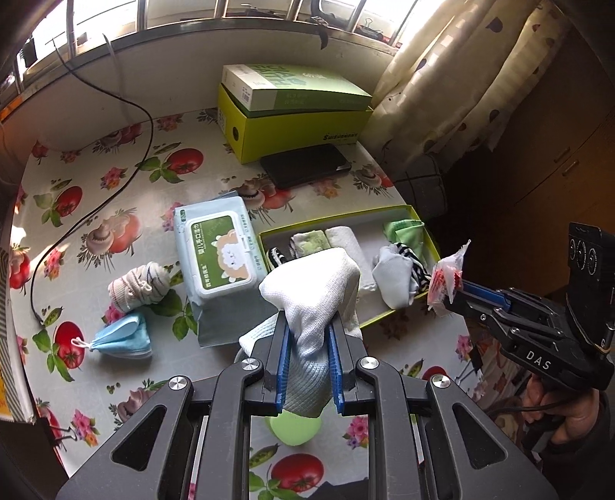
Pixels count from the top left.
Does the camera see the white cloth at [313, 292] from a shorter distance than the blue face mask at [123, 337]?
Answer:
yes
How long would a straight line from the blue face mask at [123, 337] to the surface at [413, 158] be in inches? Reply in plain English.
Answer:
Straight line: 26.2 inches.
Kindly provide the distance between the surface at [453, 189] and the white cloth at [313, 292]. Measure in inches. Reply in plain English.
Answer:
Around 39.8 inches.
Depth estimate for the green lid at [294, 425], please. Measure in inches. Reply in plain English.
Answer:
I'd say 7.5 inches.
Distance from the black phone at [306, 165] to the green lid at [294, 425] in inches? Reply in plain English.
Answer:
I'd say 15.4 inches.
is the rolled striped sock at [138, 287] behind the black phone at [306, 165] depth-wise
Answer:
no
